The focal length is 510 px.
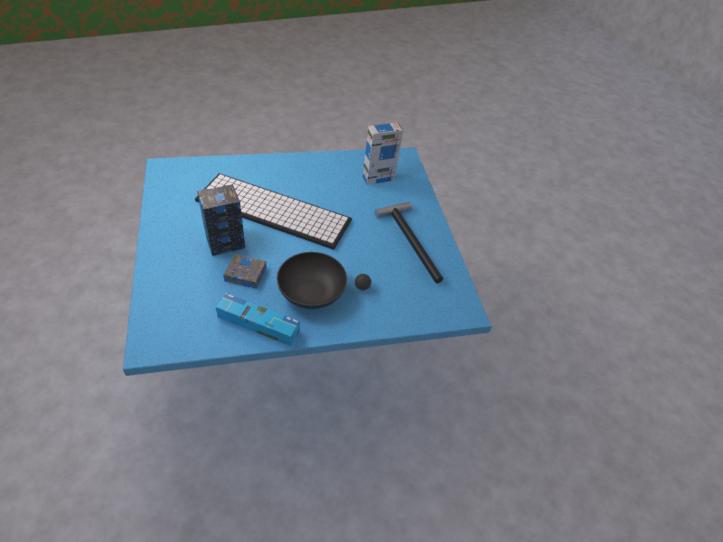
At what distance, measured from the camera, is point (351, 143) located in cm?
275.3

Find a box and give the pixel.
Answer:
(221, 219)

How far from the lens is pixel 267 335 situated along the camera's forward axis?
1194 mm

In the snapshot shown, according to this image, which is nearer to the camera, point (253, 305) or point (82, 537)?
point (253, 305)

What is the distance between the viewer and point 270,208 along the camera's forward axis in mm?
1460

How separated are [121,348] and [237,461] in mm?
608

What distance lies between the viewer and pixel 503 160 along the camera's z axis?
2.78 metres

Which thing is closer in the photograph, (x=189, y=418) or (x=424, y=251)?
(x=424, y=251)

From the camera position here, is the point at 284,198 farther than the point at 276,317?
Yes

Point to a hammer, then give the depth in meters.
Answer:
(410,236), 1.428 meters

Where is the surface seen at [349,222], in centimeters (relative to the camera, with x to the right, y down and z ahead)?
(-3.5, -13.8, 145.9)

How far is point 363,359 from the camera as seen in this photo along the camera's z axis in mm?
1889

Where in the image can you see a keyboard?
(286, 212)

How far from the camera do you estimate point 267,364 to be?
6.036 feet

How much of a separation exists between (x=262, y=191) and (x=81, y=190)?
129.3 cm

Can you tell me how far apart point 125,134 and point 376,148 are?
1724mm

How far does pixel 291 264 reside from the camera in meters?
1.31

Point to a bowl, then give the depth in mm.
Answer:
(312, 280), 1318 mm

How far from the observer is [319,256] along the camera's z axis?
1323mm

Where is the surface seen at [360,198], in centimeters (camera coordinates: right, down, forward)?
(-0.4, -22.0, 154.8)

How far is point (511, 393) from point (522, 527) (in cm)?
45.1
